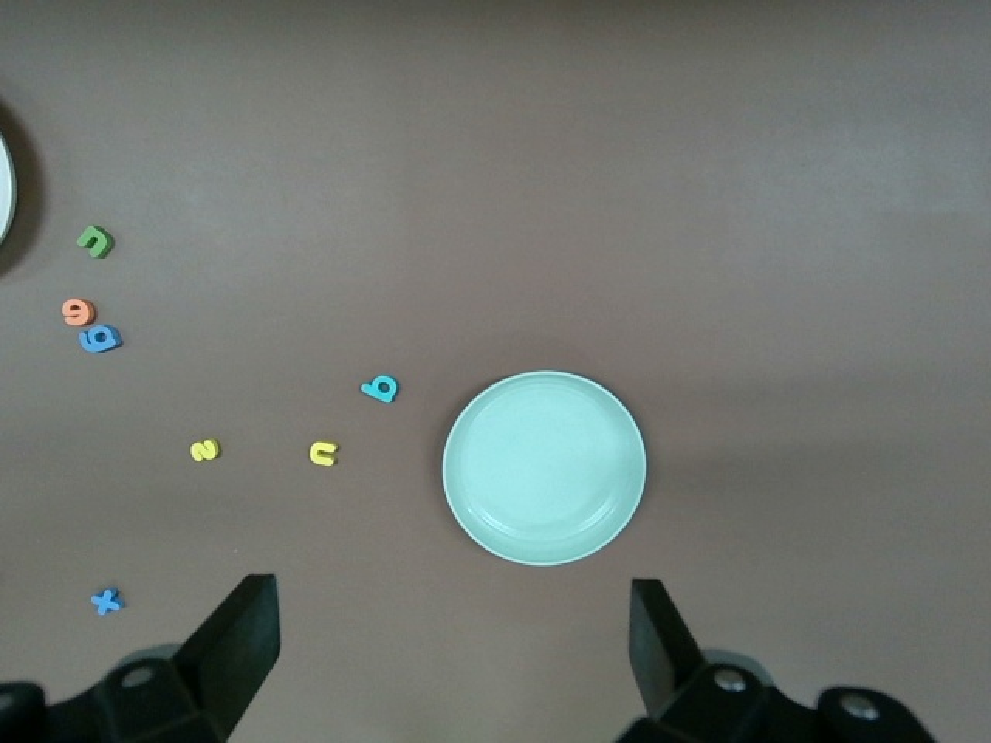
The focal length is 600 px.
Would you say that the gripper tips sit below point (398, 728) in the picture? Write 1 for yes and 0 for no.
0
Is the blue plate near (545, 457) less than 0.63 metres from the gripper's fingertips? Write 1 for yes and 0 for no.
1
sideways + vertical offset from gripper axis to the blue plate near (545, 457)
right: 0.062 metres and down: 0.075 metres
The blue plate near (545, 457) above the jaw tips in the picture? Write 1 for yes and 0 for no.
1
